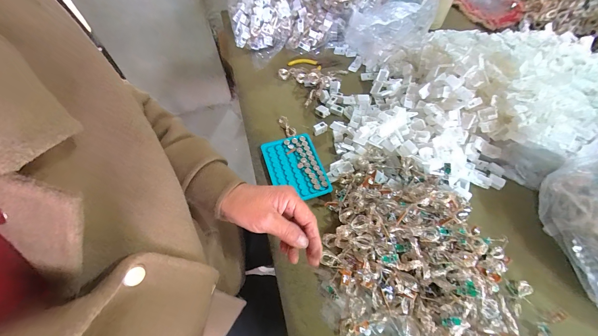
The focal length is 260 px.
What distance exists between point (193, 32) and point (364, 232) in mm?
1030

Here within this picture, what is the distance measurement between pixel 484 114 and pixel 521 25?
1.428 ft

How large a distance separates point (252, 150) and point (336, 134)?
0.538ft

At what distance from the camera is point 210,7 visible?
1.45 m

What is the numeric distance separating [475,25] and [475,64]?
1.087 ft

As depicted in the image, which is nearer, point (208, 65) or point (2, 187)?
point (2, 187)

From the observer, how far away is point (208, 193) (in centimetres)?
30.4

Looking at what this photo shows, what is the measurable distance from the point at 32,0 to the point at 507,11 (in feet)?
3.16

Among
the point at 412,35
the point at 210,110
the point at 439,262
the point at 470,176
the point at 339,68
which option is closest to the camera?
the point at 439,262

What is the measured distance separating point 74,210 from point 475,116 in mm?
521

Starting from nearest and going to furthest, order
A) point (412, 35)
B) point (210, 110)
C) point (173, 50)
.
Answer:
point (412, 35) < point (173, 50) < point (210, 110)

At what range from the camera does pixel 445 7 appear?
622 mm

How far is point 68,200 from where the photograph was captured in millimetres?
121

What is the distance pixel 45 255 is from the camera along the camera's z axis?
0.13 m

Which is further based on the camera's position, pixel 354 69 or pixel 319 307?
pixel 354 69

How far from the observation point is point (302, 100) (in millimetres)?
544

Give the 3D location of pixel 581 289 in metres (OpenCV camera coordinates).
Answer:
(0.396, 0.171, 0.360)

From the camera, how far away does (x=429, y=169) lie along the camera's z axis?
42.7 centimetres

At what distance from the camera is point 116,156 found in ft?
0.69

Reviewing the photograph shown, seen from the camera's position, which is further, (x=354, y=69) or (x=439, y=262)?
(x=354, y=69)

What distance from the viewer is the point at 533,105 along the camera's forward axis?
0.40 meters

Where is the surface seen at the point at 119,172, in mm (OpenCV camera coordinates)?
(-146, 3, 209)

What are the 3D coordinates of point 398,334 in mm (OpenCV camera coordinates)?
(130, 218, 335)
